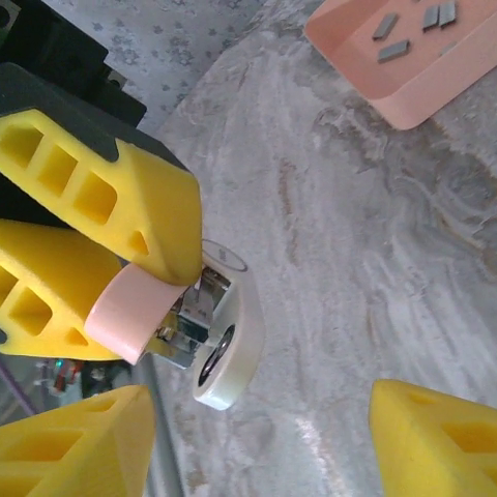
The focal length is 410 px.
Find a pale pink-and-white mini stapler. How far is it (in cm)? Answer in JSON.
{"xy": [142, 312], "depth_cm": 9.5}
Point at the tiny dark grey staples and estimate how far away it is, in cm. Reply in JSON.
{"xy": [392, 49], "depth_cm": 35.1}
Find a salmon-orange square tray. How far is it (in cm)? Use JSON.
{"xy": [442, 85], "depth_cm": 27.9}
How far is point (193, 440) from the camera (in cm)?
31.1
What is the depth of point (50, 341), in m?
0.109
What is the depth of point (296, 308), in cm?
30.4
